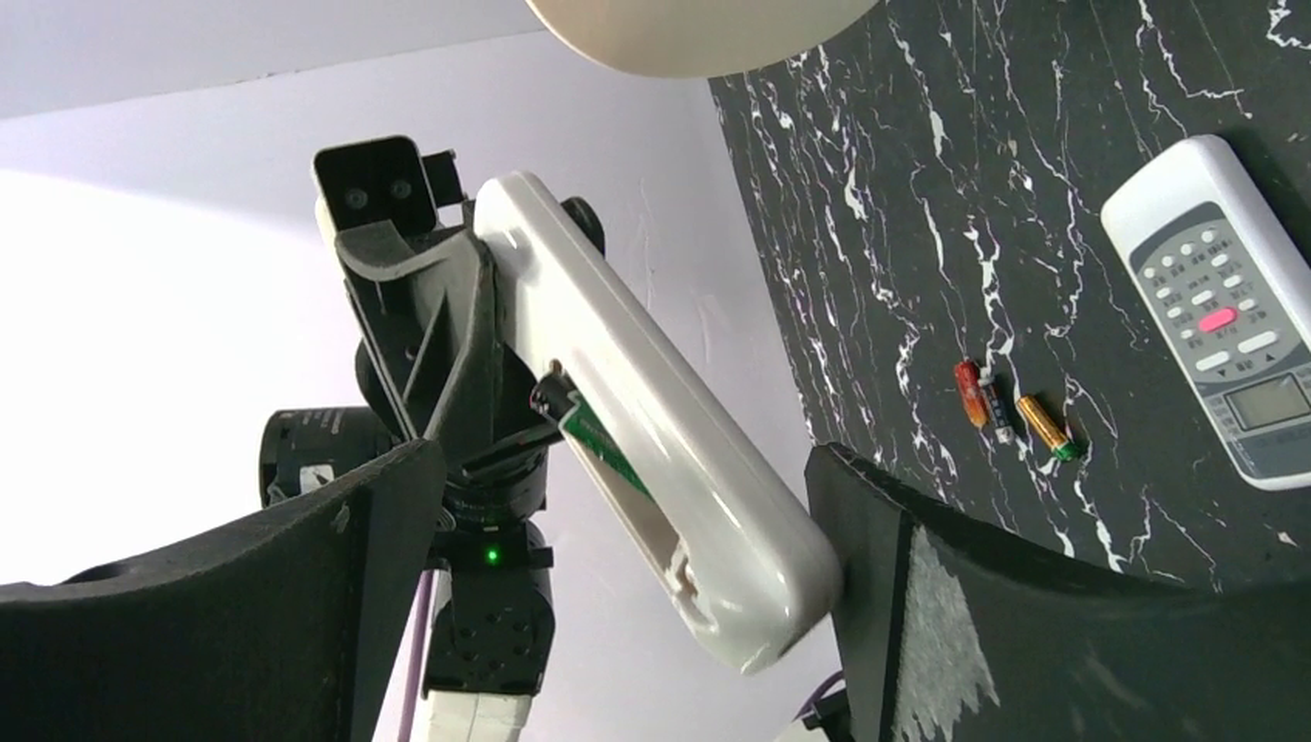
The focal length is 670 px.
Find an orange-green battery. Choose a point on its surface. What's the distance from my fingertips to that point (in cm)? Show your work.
Where the fingertips would meet: pixel (621, 457), depth ≈ 14.9 cm
Orange-green battery: pixel (1058, 441), depth ≈ 36.7 cm
Ahead = object depth - fingertip depth = 36.7 - 14.9 = 21.8 cm
Right of the fingertips ≈ 22.9 cm
Down from the fingertips ≈ 1.7 cm
Straight-line distance = √(ahead² + right² + down²) = √(21.8² + 22.9² + 1.7²) = 31.7 cm
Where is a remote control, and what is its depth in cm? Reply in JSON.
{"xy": [1198, 238], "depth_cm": 25.4}
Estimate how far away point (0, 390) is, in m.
0.708
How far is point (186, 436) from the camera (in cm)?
72.3
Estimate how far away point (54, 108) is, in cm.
75.4
